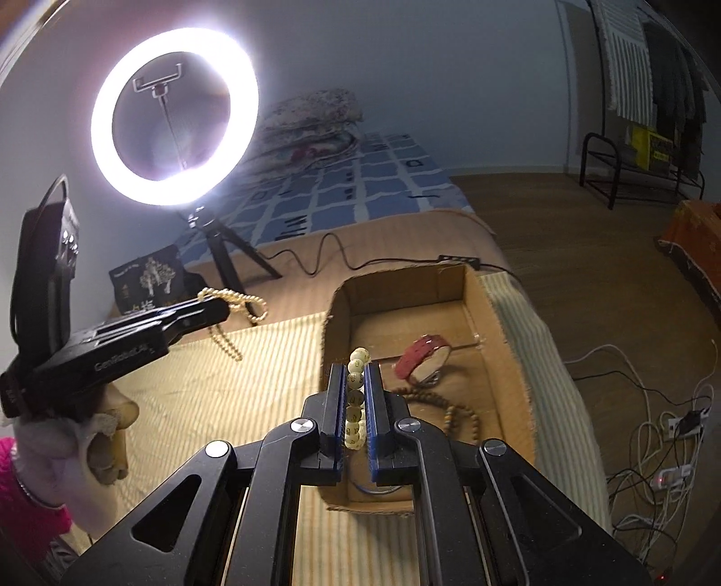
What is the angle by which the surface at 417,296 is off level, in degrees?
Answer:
80 deg
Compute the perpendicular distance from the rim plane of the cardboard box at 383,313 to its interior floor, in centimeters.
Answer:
5.7 centimeters
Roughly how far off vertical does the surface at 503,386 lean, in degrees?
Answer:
9 deg
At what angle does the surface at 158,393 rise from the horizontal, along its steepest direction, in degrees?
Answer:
0 deg
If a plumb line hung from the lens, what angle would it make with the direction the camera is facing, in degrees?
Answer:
50 deg
